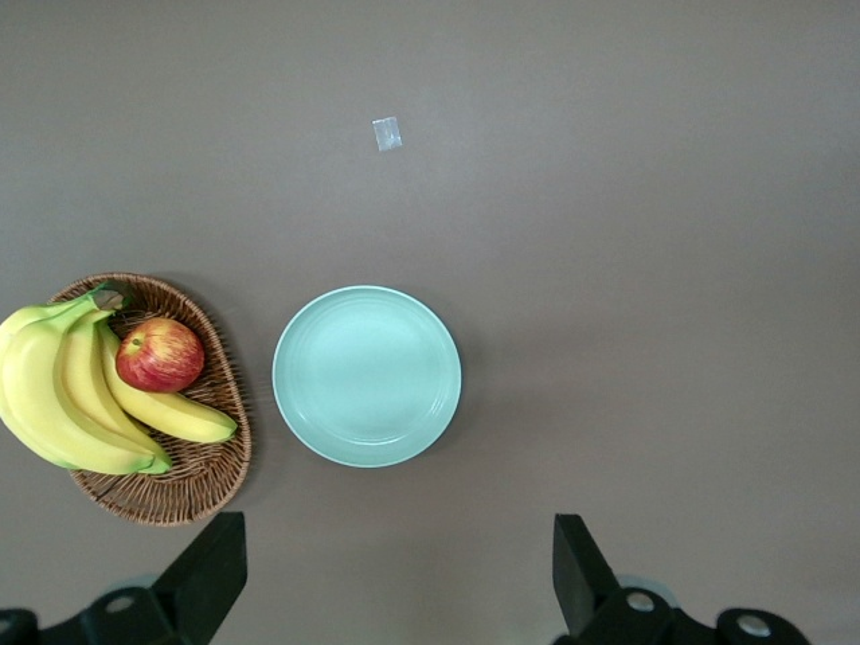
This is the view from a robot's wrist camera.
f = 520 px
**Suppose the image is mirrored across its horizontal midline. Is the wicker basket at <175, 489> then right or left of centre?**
left

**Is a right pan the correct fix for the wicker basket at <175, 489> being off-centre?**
no

